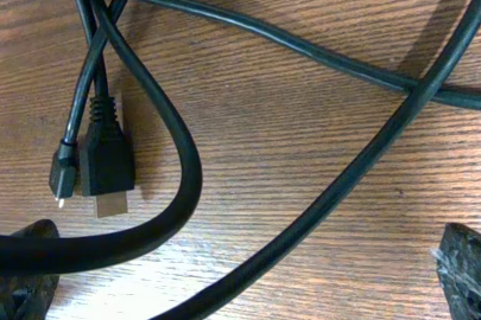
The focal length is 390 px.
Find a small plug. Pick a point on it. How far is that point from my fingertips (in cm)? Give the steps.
Where the fingertips would meet: pixel (250, 249), depth ≈ 9.5 cm
Small plug: pixel (107, 165), depth ≈ 16.5 cm
Ahead = object depth − fingertip depth = 16.5 − 9.5 = 7.0 cm
Right of the fingertips ≈ -6.1 cm
Down from the fingertips ≈ -1.0 cm
Distance = √(ahead² + right² + down²) = √(7.0² + (-6.1)² + (-1.0)²) = 9.3 cm
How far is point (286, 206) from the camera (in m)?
0.145
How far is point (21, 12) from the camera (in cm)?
20.9
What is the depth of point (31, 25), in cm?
20.6
